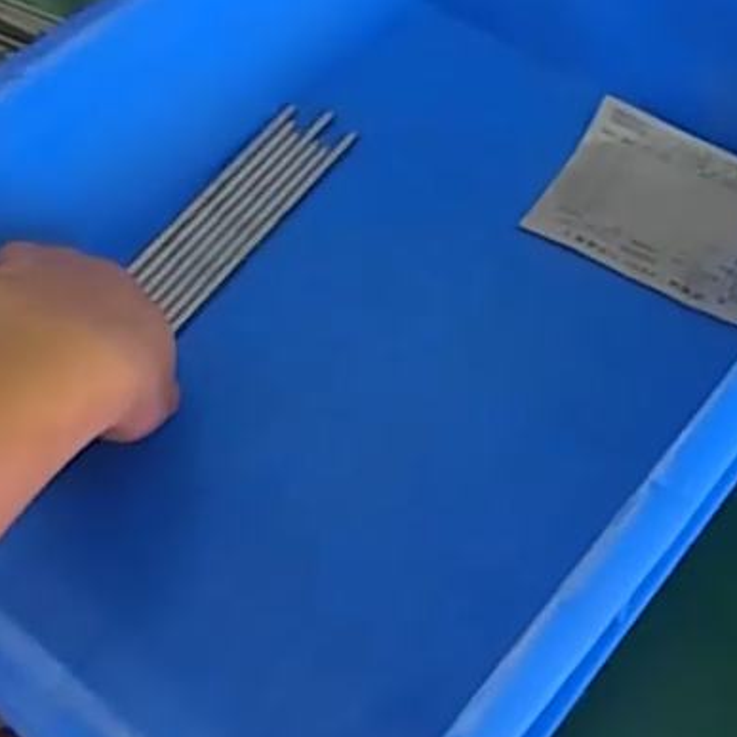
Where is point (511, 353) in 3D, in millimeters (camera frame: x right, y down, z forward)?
(65, -6, 479)

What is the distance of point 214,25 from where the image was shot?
0.48 meters

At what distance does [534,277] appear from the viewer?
491mm

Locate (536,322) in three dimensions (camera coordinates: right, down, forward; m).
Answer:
(0.077, -0.020, 0.483)

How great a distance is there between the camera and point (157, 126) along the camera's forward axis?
48.1 centimetres

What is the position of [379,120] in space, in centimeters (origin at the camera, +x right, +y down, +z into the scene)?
(0.7, -12.4, 54.8)

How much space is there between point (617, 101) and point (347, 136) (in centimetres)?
13.3

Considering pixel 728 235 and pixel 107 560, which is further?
pixel 728 235

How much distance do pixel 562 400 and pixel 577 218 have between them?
0.09 m

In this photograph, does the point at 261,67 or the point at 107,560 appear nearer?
the point at 107,560

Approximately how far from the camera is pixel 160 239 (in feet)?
1.63

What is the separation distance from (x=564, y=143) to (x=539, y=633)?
1.002 feet

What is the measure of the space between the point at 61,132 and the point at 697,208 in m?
0.28

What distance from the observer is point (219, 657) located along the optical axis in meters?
0.41

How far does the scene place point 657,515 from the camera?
1.001ft

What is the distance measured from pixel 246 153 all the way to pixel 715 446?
0.957 ft

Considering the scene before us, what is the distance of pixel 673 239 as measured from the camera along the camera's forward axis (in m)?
0.48

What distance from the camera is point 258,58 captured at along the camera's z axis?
1.690ft

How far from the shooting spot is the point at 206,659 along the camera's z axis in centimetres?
41.0

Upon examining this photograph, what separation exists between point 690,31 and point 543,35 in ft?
0.26
